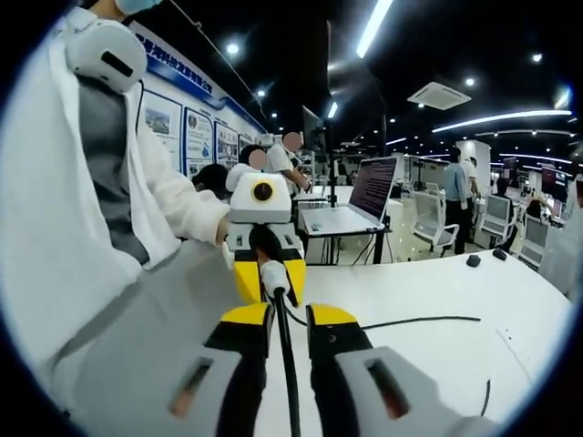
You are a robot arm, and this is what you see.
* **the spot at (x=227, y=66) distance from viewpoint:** 2.24 meters
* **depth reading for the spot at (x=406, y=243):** 2.56 meters
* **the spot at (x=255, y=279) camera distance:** 0.15 meters
